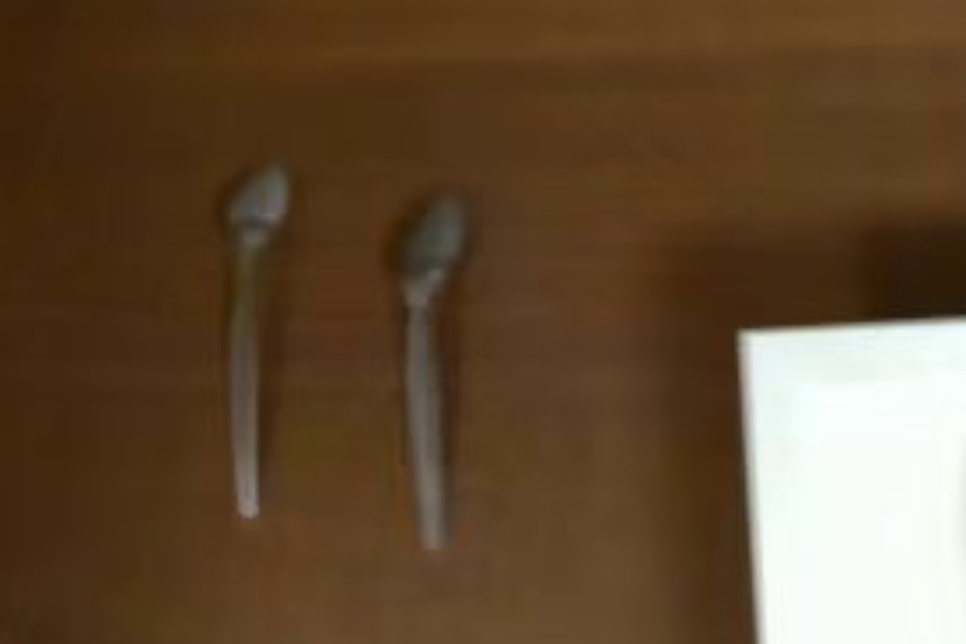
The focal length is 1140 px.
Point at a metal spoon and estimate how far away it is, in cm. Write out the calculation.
Pixel: (435, 246)
Edge pixels: (416, 490), (437, 197)
Size in the image = sqrt((437 - 416)^2 + (490 - 197)^2) = 294 px
Actual size ≈ 10.9 cm
Depth = focal length * actual size / size in the image = 1140 * 10.9 / 294 = 42.3 cm
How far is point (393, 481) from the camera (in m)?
0.420
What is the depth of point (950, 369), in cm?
32.5
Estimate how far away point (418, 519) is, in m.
0.414
